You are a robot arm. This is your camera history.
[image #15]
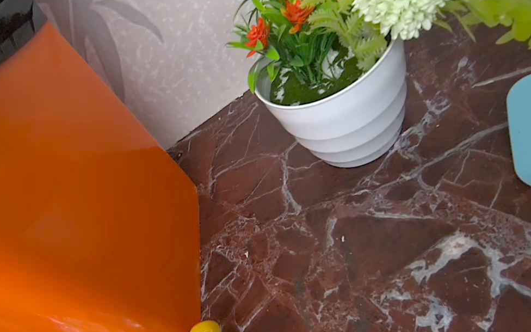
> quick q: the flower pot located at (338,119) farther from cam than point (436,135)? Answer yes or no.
no
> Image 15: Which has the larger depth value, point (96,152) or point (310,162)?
point (310,162)
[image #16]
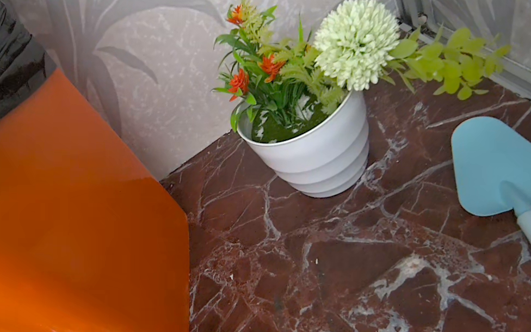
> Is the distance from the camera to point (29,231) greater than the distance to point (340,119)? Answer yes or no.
no
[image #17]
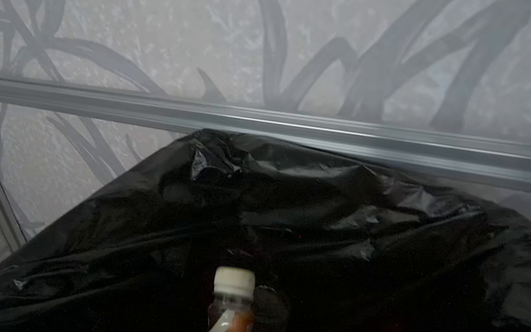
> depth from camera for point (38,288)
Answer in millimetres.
219 mm
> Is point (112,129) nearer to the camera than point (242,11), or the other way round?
point (242,11)
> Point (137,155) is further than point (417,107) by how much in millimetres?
147 mm
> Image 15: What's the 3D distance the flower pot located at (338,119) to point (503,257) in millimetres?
150 mm
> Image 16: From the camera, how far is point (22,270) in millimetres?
233 mm
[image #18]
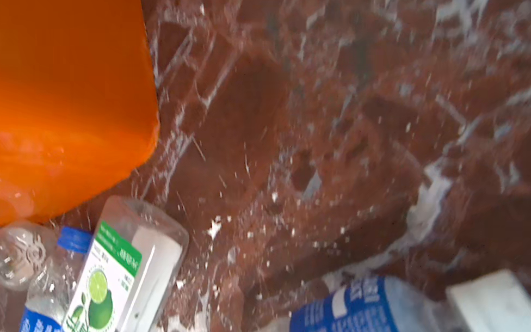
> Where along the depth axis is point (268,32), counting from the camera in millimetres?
267 mm
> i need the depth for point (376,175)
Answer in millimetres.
220 mm
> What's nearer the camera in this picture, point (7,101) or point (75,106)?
point (7,101)
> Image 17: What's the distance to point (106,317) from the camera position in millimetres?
271 mm
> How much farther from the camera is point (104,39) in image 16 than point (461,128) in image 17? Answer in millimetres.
122 mm
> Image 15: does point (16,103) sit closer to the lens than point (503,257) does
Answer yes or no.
yes
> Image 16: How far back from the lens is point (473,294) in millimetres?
325 mm
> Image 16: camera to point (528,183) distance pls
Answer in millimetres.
356 mm
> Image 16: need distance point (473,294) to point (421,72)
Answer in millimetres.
169 mm
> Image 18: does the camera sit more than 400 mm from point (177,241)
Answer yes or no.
no
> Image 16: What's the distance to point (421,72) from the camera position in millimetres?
316 mm
